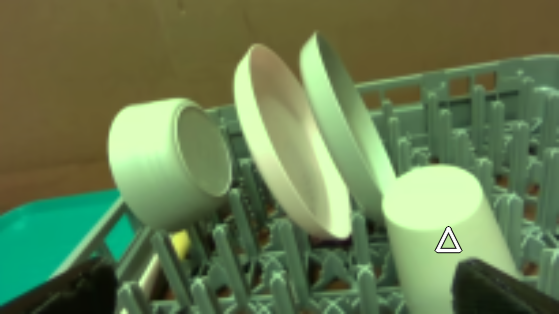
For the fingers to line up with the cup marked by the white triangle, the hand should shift 8.6 centimeters to the right.
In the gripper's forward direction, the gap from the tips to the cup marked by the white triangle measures 8.0 centimeters.
